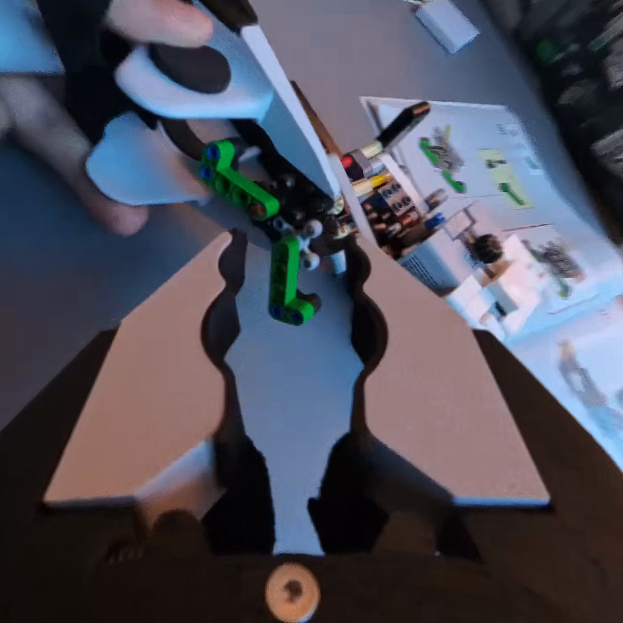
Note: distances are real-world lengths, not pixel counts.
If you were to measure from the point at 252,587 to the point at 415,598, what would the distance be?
0.018 meters

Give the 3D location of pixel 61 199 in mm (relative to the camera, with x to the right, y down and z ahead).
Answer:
(-106, -48, 184)

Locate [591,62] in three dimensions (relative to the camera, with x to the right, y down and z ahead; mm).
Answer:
(254, -229, 401)

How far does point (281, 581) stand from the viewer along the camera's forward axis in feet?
0.176

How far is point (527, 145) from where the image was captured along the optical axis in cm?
39.2

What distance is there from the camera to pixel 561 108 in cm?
43.0

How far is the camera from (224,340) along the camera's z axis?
104 millimetres

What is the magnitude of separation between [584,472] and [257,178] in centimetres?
14.1

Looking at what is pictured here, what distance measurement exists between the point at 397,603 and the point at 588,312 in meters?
0.351

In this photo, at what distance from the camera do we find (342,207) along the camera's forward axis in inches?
7.49

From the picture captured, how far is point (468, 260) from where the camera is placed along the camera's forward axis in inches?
7.91

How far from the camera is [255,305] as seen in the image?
0.214 m

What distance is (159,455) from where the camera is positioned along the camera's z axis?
0.227 feet

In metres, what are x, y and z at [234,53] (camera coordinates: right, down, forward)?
(-0.026, -0.088, 0.145)

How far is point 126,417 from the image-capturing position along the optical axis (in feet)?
0.247
